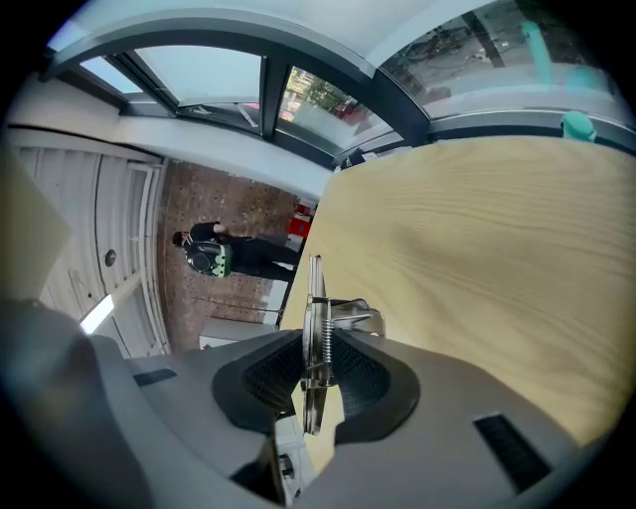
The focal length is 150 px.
depth order the surface at (302, 231) vs the surface at (273, 221) - farther:
The surface at (273, 221).
camera-to-surface at (204, 212) distance:
2.0 meters.
3D dist the surface at (302, 231) to the surface at (401, 331):
1.7 meters.
the surface at (238, 287) depth:
2.7 meters.
the surface at (193, 292) z-depth:
2.4 meters.
